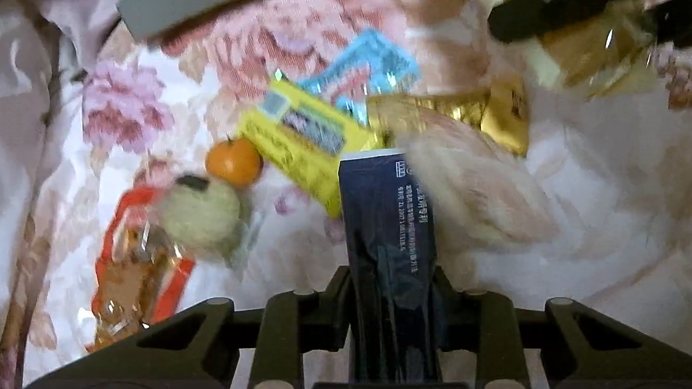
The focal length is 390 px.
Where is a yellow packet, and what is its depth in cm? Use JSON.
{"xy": [301, 134], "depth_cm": 23.4}
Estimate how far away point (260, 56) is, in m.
0.272
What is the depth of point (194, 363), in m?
0.063
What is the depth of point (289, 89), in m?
0.251
